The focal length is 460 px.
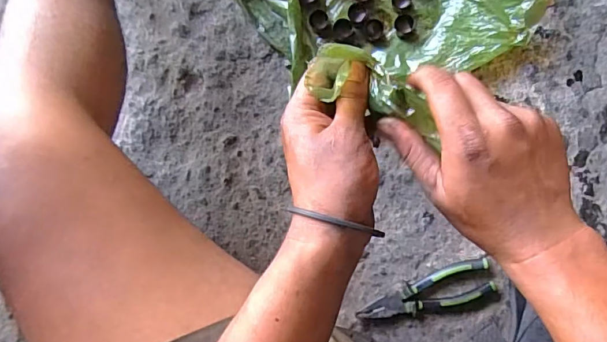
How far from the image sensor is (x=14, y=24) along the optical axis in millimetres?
493

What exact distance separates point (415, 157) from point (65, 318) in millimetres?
278

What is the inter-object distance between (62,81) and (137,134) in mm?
233

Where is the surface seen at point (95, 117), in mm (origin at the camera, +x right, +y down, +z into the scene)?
(-198, -53, 468)

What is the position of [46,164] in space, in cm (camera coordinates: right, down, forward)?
(-19.9, -0.6, 38.8)

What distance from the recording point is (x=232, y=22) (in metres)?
0.67

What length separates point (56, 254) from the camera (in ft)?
1.21

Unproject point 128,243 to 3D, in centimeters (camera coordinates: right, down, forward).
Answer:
(-13.5, 5.6, 38.4)

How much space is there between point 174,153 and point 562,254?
1.803 feet

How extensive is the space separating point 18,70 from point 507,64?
574 mm

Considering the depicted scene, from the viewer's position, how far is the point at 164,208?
42.4 centimetres

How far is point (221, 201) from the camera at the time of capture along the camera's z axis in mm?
679

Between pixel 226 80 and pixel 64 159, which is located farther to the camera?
pixel 226 80

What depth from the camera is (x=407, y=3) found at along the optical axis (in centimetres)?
61.9

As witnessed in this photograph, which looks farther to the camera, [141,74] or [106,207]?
[141,74]

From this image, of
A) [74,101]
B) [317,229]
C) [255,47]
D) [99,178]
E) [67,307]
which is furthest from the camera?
[255,47]

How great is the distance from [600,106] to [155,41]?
0.64 m

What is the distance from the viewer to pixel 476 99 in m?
0.27

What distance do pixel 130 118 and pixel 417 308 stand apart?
0.48 metres

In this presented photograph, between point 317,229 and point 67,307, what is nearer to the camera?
point 317,229

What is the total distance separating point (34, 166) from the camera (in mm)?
385

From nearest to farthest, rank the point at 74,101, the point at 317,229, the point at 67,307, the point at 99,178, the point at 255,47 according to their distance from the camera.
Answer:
the point at 317,229, the point at 67,307, the point at 99,178, the point at 74,101, the point at 255,47

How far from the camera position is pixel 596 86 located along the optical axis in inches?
23.32
